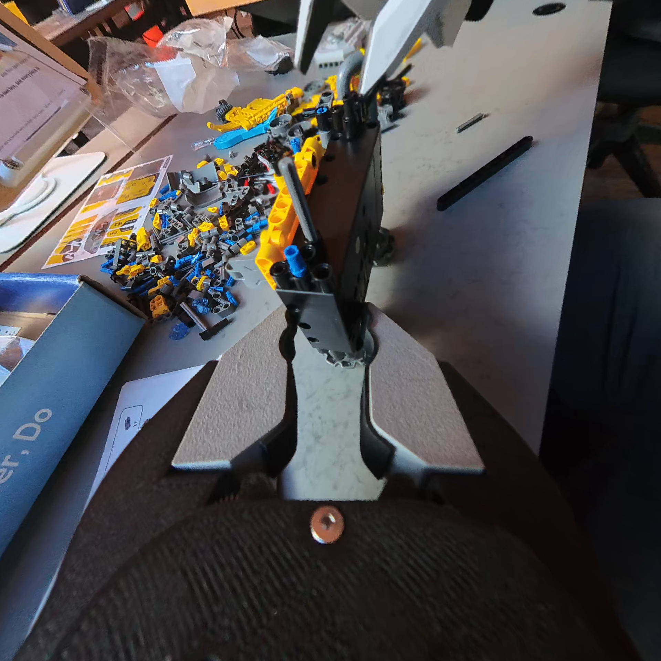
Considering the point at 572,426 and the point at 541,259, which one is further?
the point at 572,426

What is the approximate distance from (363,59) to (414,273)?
123 mm

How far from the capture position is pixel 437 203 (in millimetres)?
226

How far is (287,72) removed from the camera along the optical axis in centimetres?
45.4

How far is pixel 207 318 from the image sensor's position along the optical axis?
0.231 m

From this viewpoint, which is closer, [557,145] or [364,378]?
[364,378]

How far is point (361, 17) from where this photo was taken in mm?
167

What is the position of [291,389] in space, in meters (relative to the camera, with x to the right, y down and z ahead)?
(-0.012, 0.018, 0.084)

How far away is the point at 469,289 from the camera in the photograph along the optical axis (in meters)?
0.188

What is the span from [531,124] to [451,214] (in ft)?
0.429

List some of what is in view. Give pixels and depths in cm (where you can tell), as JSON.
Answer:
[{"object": "grey table", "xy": [465, 286], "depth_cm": 19.0}, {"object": "long black brick build", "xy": [352, 200], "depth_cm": 11.6}, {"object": "black beam", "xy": [483, 175], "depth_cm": 22.6}, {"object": "yellow beam", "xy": [286, 211]}, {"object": "blue pin", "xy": [293, 261], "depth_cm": 9.3}]

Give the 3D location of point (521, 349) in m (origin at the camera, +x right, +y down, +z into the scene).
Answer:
(0.111, 0.011, 0.162)

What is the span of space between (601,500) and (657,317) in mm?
162

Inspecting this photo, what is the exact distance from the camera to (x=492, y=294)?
0.598 feet

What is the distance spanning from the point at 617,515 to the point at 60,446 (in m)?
0.380

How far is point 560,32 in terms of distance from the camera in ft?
1.039

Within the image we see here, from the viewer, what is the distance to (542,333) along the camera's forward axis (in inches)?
6.41
